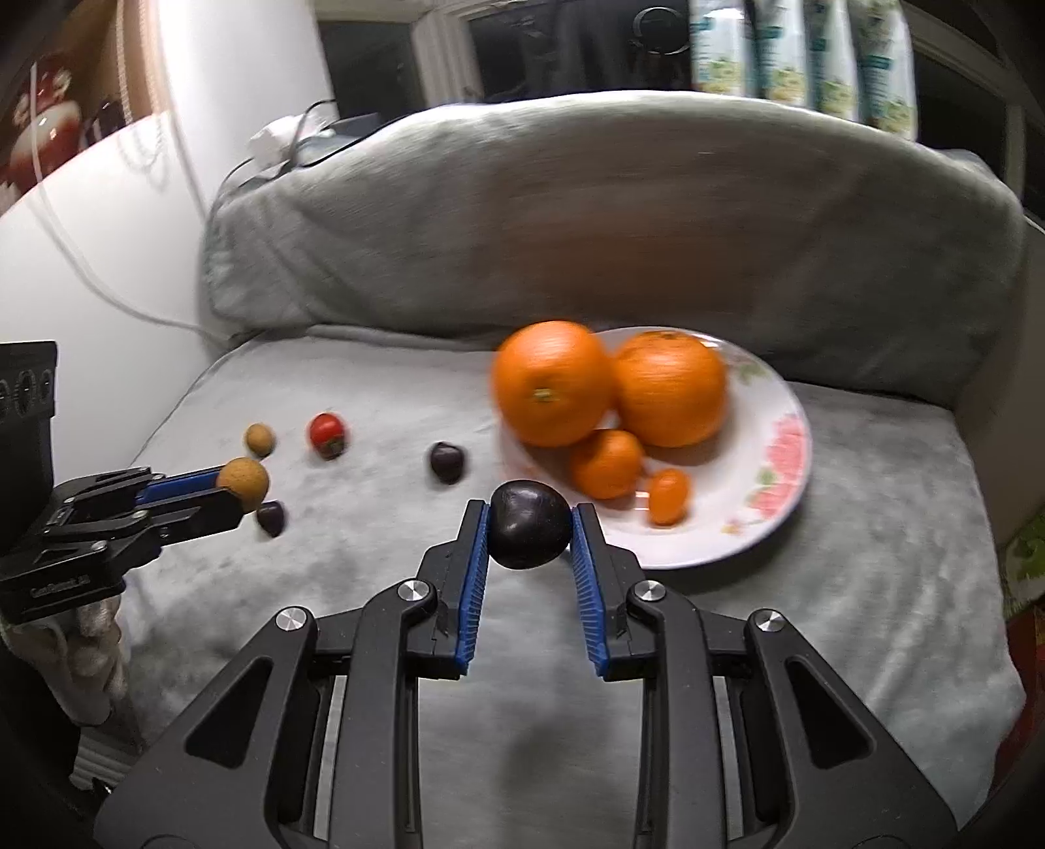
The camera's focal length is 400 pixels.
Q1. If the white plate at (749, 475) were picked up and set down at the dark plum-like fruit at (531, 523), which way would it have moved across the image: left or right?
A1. left

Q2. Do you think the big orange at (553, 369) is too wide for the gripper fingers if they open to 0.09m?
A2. no

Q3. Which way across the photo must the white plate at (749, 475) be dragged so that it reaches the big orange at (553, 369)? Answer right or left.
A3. left

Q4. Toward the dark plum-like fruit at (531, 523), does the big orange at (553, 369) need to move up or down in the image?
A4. down

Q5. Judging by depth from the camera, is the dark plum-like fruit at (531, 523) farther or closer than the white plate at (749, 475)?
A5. closer

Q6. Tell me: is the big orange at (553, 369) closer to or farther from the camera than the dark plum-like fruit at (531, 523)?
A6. farther

